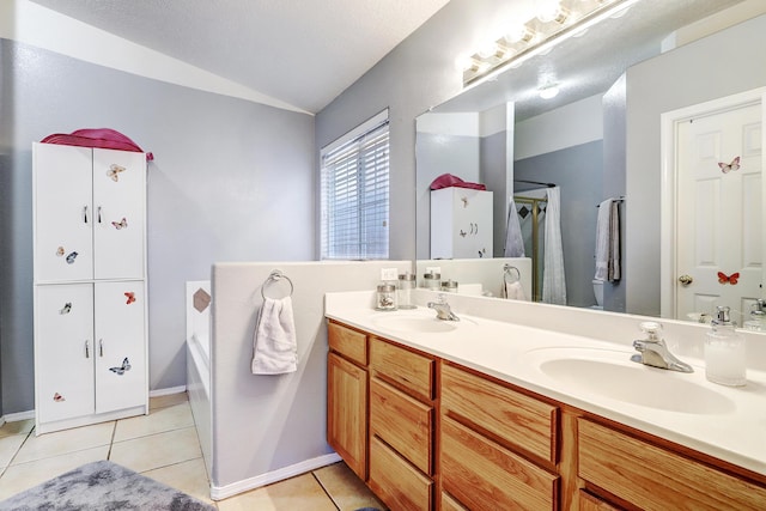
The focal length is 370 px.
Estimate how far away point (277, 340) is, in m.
1.735
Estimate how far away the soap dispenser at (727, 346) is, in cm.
86.1
